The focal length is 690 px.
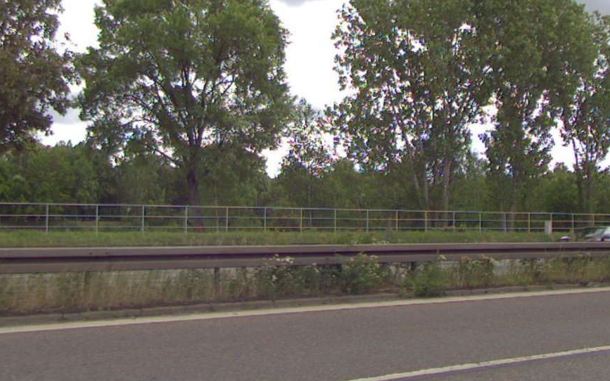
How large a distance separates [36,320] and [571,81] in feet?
150

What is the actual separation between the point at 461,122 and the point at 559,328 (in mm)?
37865

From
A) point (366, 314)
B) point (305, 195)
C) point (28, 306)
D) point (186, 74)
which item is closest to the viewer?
point (28, 306)

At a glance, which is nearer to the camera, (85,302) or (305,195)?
(85,302)

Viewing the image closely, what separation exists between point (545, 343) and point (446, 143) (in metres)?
37.8

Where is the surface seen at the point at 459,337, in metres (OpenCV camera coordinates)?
(1.64, 1.51, 7.59)

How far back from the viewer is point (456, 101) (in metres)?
44.5

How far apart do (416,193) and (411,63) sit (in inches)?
322

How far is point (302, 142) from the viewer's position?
42.8 meters

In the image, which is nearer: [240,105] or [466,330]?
[466,330]

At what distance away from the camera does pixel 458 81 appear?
4528 centimetres

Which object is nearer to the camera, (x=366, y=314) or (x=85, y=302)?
(x=85, y=302)

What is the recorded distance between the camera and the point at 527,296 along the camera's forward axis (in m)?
11.2

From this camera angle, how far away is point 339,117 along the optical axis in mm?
48479

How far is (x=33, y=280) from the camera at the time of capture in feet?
27.4

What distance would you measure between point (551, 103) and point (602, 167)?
598cm

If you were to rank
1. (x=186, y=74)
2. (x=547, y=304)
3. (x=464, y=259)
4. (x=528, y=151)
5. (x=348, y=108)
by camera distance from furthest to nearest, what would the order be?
(x=348, y=108)
(x=528, y=151)
(x=186, y=74)
(x=464, y=259)
(x=547, y=304)

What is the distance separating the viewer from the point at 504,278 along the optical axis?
1301cm

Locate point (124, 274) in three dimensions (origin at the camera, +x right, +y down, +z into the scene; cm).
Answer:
(-250, 111, 934)

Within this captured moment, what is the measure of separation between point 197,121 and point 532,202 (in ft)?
92.2

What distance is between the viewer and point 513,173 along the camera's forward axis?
160ft

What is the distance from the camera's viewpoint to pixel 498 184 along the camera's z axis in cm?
4774

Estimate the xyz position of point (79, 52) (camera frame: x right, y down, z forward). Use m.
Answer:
(-11.94, -7.03, 35.74)
